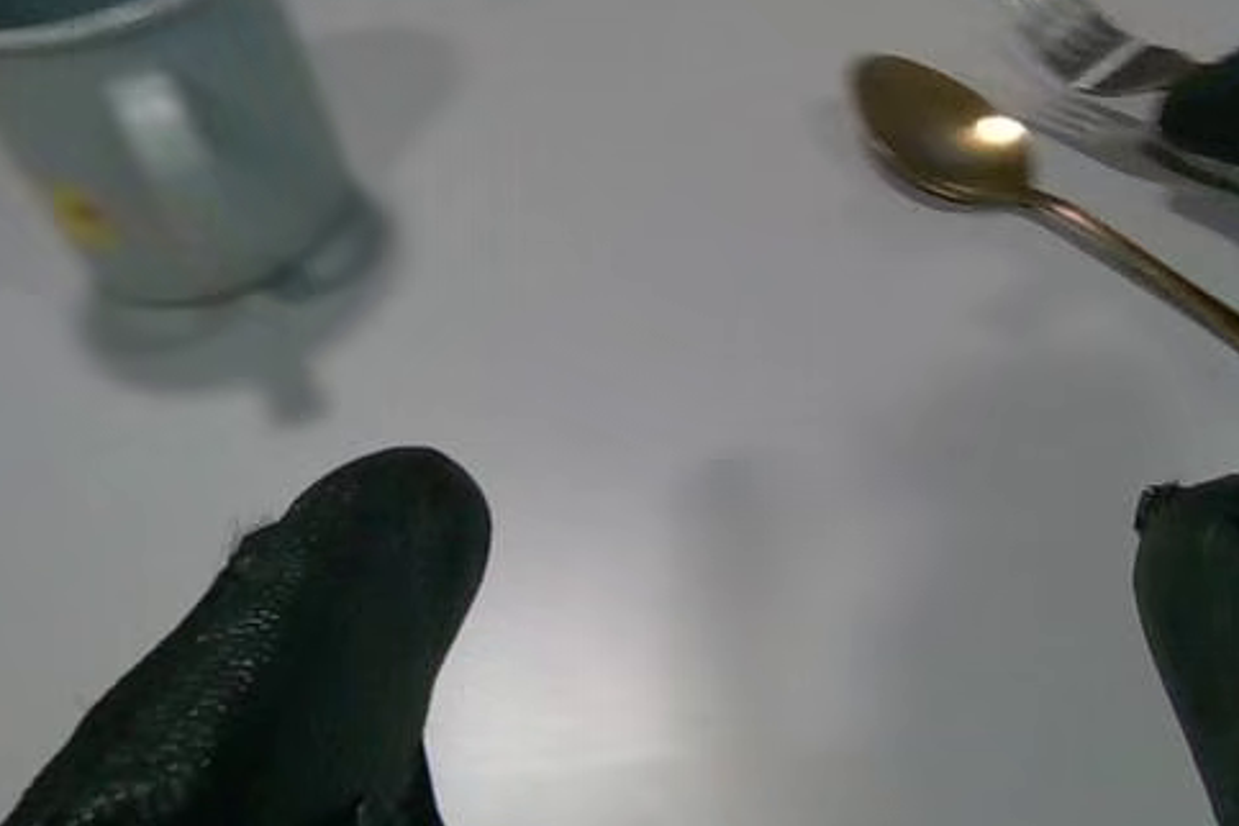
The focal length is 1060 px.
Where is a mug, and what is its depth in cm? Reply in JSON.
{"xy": [114, 32], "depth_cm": 22.4}
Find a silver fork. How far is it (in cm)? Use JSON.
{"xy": [1088, 52], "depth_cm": 33.8}
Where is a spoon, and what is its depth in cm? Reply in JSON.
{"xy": [942, 137], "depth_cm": 30.0}
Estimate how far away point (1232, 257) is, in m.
0.282
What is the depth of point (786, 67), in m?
0.348
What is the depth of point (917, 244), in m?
0.292
